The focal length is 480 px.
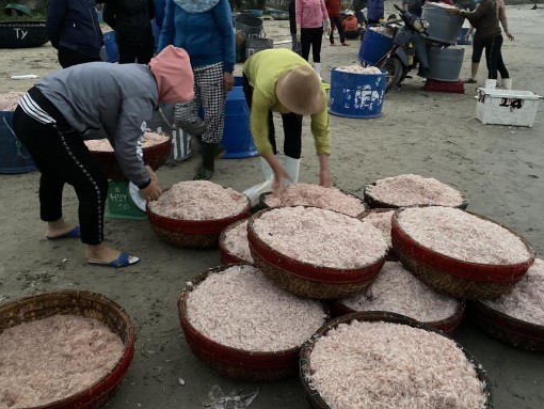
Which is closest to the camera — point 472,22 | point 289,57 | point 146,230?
point 289,57

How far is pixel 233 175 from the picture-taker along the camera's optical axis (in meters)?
4.57

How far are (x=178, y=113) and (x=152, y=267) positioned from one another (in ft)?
5.39

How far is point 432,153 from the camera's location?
17.8 ft

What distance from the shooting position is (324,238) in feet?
7.90

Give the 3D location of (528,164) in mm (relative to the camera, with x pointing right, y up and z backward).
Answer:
(2686, 418, -5128)

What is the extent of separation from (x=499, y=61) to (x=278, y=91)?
6.64 m

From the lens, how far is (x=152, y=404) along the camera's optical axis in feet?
6.90

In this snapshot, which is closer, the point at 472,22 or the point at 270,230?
the point at 270,230

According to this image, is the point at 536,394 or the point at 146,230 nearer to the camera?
the point at 536,394

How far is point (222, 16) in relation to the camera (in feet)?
12.8

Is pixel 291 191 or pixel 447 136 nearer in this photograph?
pixel 291 191

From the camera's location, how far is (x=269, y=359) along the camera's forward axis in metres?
2.07

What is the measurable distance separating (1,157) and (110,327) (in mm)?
2847

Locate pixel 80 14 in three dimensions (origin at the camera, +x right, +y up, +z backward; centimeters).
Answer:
(-175, 173, -425)

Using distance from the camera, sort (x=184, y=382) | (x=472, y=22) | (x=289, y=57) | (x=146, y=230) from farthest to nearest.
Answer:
(x=472, y=22)
(x=146, y=230)
(x=289, y=57)
(x=184, y=382)

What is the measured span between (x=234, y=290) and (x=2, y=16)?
68.9ft

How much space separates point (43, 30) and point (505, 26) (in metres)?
10.8

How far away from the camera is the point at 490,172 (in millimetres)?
4884

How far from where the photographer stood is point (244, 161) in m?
4.95

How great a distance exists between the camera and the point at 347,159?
512 centimetres

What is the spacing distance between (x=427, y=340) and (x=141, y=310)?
59.7 inches

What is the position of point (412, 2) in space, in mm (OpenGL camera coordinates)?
(3269, 4703, -11121)
